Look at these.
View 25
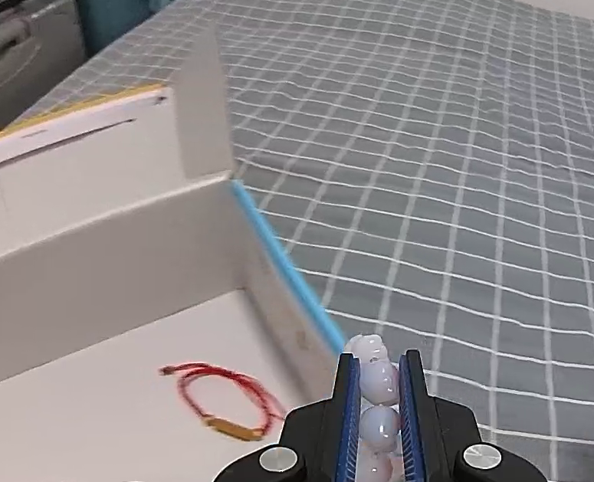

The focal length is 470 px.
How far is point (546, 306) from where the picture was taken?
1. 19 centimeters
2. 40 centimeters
2. 40 centimeters
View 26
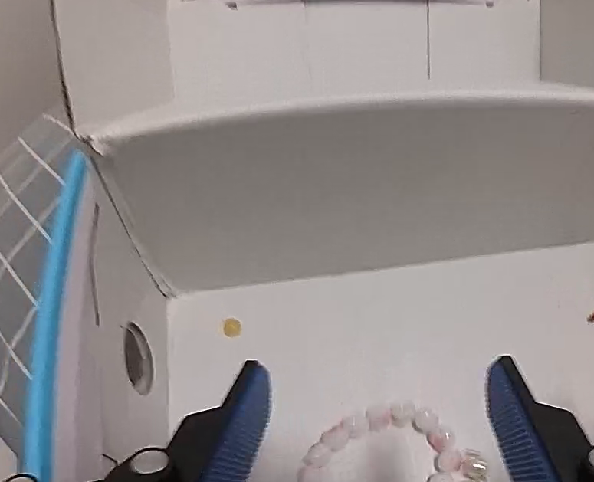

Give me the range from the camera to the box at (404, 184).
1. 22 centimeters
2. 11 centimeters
1. 22 centimeters
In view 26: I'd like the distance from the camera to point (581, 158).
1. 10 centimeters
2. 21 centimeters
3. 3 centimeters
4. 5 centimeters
2. 21 centimeters
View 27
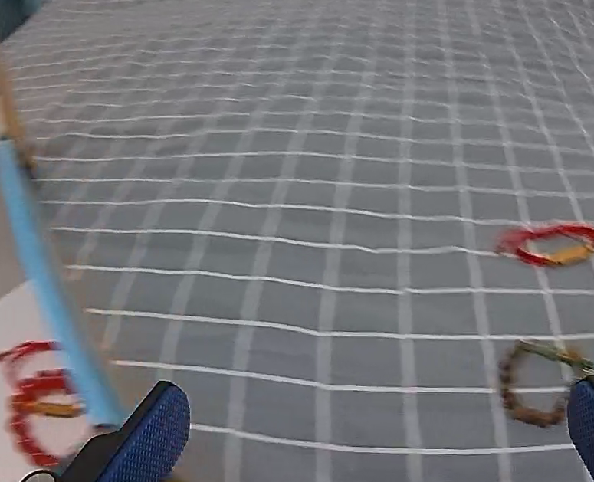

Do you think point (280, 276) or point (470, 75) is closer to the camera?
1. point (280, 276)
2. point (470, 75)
1. point (280, 276)
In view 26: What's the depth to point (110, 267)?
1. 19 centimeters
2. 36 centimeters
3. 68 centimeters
1. 19 centimeters
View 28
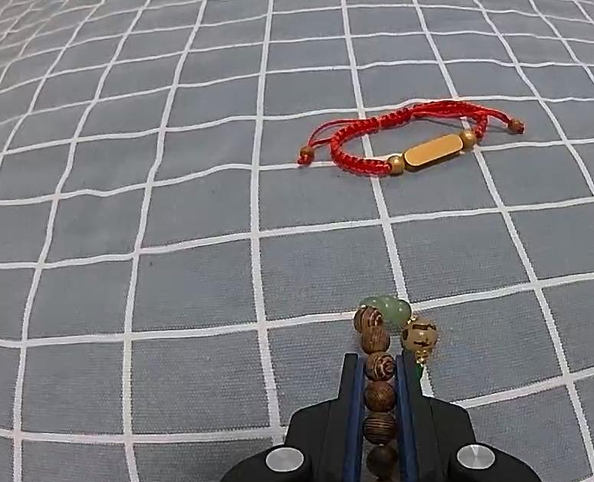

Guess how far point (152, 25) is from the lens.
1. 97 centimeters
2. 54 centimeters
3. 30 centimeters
3. 30 centimeters
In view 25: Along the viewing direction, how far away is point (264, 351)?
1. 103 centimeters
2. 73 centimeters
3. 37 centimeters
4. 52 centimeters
3. 37 centimeters
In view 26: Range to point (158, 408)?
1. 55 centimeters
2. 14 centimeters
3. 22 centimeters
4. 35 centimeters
3. 22 centimeters
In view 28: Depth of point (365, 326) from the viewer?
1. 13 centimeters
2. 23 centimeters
1. 13 centimeters
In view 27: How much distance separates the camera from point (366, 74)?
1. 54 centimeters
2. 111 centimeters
1. 54 centimeters
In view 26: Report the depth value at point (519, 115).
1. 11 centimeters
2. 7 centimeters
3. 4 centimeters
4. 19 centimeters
4. 19 centimeters
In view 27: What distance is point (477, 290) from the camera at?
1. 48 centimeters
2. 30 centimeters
2. 30 centimeters
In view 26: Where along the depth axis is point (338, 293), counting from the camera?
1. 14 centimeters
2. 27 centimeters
2. 27 centimeters
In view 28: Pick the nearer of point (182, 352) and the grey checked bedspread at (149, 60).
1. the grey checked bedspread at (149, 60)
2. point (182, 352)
2. point (182, 352)
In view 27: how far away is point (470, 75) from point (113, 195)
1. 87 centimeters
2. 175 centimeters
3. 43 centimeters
3. 43 centimeters
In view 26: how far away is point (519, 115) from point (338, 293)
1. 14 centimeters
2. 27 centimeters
1. 14 centimeters
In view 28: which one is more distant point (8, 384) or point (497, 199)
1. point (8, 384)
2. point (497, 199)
2. point (497, 199)
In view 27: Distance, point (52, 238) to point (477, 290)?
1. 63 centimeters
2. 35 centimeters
2. 35 centimeters
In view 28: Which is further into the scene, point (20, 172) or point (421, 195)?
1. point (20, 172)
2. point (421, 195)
1. point (20, 172)
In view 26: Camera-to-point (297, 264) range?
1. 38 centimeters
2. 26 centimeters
2. 26 centimeters
